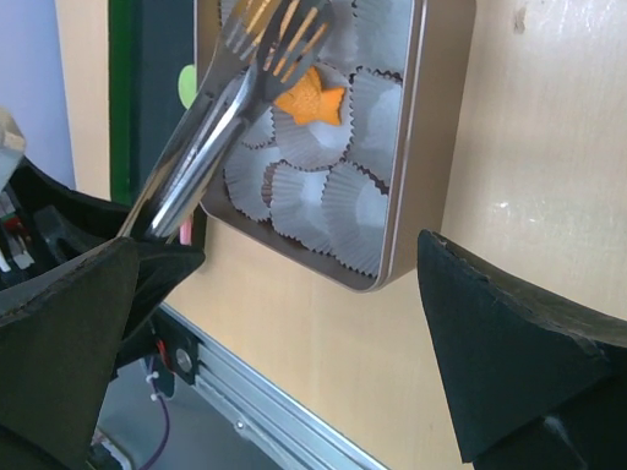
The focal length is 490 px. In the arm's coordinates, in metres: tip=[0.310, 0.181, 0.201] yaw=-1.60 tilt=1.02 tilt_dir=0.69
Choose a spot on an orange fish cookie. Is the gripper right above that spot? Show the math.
Orange fish cookie: pixel (307, 102)
Spot straight below the gripper: (513, 178)
Gap right in the picture ≈ -0.125 m
Gap up in the picture ≈ 0.040 m
Picture right, in the arm's axes = (cos(yaw), sin(yaw)) = (cos(-1.60), sin(-1.60)) = (-0.029, -1.000)
Picture up, in the arm's axes = (-sin(yaw), cos(yaw)) = (1.000, -0.029)
Move = gap right × picture right + gap up × picture up = -0.125 × (-0.029, -1.000) + 0.040 × (1.000, -0.029) = (0.044, 0.124) m
New position = tip + move = (0.310, 0.181) + (0.044, 0.124) = (0.354, 0.305) m
Length of the move = √(0.044² + 0.124²) = 0.132 m
Lined up (within 0.02 m)? 0.132 ≥ 0.02, so no
